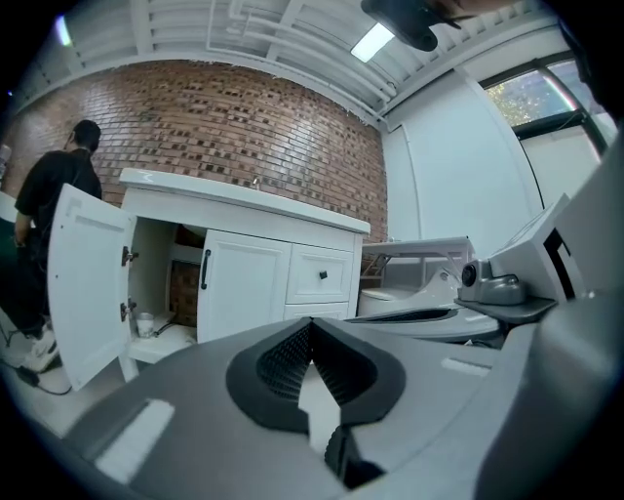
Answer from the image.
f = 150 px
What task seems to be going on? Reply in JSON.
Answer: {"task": "unclear, possibly opening or closing a cabinet door"}
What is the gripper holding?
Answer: The gripper doesn't appear to be holding anything.
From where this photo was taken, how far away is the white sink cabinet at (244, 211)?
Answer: about 45.8 centimeters
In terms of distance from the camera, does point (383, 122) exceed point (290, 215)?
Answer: yep
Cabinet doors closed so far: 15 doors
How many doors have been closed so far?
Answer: So far, 15 doors have been closed.
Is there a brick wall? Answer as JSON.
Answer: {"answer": "yes"}
